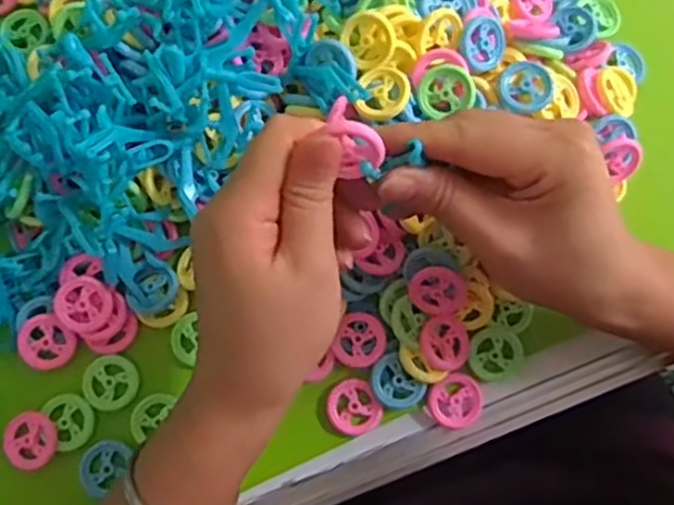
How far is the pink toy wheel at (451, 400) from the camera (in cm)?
38.0
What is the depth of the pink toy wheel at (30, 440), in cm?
37.5
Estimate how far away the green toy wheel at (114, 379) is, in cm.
38.6
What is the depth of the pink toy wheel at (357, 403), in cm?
37.7
